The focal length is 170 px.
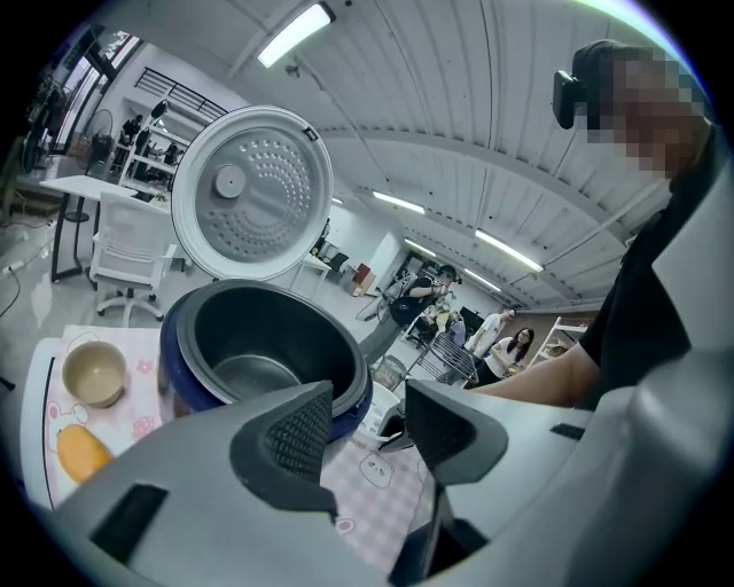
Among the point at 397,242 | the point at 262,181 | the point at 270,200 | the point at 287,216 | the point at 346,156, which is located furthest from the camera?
the point at 397,242

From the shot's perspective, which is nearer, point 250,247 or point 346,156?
point 250,247

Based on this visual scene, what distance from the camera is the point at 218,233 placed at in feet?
0.625

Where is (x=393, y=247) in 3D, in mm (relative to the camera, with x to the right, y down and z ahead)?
(786, -1423, 4774)

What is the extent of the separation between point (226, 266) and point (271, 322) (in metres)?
0.121

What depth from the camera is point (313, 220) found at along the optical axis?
0.329 metres

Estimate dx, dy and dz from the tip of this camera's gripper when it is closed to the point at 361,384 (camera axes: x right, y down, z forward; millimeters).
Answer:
(-13, 55, 92)

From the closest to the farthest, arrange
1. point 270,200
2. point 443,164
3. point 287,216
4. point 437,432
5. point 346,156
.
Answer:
point 437,432, point 270,200, point 287,216, point 443,164, point 346,156

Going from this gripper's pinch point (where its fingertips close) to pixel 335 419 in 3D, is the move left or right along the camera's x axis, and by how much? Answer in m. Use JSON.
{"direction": "left", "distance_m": 0.038}

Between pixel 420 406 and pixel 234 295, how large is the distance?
0.874 ft

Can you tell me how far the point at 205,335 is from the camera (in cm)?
18.4

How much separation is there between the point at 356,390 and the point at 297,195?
319 mm

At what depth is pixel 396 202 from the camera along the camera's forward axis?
317.6cm

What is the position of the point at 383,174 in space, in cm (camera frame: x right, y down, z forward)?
(35.0, -246.0, 305.6)

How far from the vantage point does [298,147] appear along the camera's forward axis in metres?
0.210

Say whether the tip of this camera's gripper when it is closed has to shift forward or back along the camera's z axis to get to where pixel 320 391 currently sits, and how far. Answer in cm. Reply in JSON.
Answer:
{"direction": "back", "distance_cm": 2.5}

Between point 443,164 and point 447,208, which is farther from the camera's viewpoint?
point 447,208

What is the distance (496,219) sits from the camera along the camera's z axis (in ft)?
7.765

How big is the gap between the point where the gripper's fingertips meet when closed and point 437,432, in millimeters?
53

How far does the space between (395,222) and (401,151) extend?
8.020 ft

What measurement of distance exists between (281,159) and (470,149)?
7.379 ft

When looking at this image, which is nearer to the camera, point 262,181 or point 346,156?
point 262,181

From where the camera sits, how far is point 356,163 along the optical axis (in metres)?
2.958

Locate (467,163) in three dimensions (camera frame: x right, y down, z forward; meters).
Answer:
(1.282, -1.702, 1.697)

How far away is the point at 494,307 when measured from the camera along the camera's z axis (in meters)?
4.441

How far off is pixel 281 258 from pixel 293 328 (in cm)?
13.6

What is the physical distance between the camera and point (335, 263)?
4.762 meters
